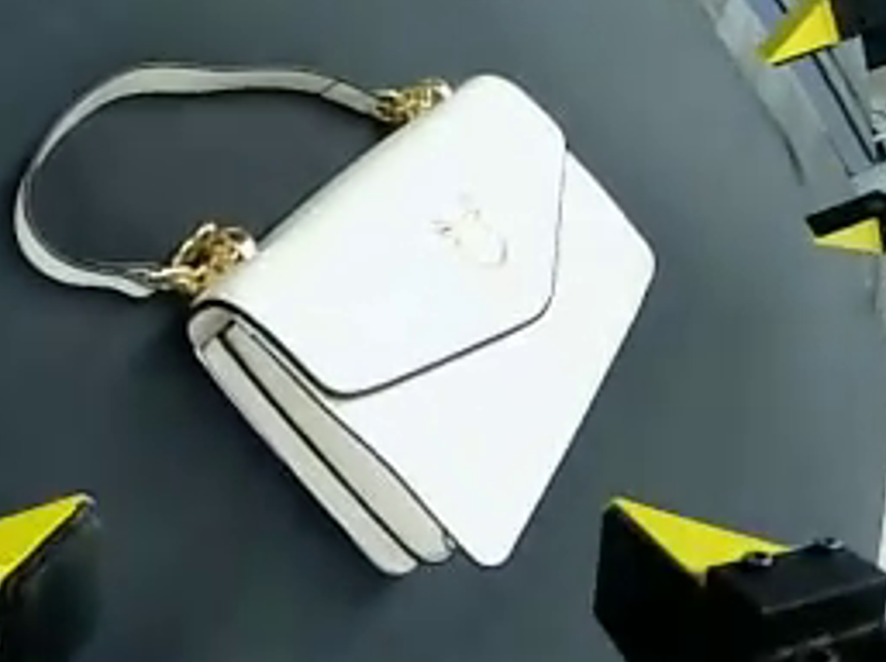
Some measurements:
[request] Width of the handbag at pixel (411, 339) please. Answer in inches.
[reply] 9.3 inches
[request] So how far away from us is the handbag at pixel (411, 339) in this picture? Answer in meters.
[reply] 0.255 meters
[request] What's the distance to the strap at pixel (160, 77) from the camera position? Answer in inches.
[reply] 11.8 inches
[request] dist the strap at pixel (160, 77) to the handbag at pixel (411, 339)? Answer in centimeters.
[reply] 15.4 centimeters
